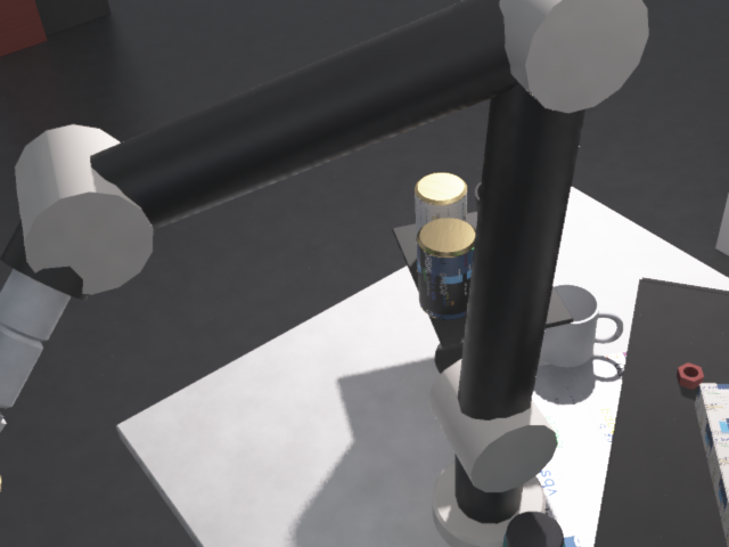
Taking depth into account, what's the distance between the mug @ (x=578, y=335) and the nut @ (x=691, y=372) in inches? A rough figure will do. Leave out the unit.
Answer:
9
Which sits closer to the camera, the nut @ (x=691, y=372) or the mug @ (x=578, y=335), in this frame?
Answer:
nut
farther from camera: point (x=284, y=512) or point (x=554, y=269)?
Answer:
point (x=284, y=512)
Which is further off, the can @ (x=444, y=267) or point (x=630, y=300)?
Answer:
point (x=630, y=300)
